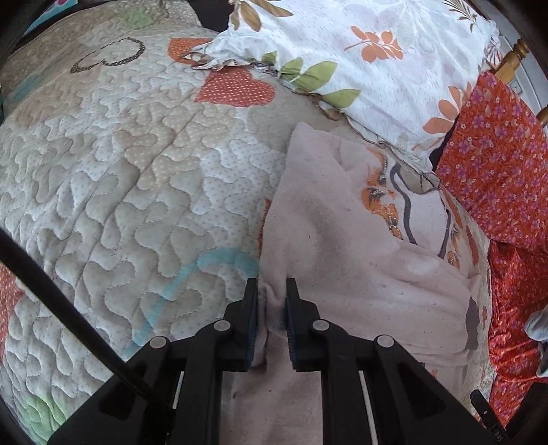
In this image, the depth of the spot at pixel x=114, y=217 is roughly 4.3 in.
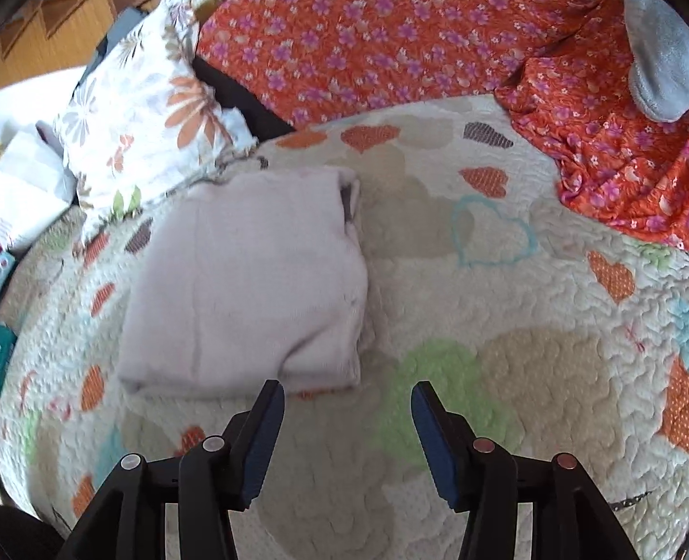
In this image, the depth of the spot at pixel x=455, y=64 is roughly 16.0 in.
